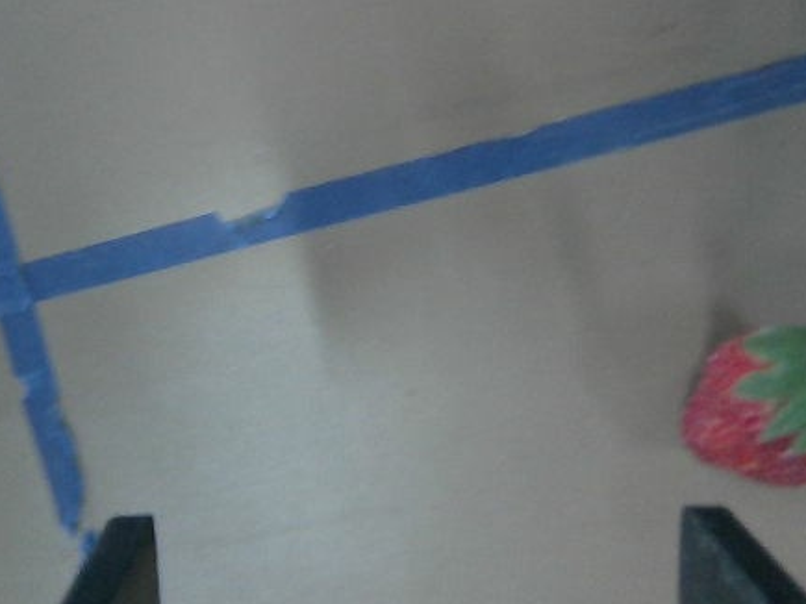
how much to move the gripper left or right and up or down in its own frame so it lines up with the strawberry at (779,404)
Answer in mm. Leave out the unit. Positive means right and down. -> 73, -20
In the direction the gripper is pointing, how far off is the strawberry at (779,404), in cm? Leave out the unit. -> 1.2
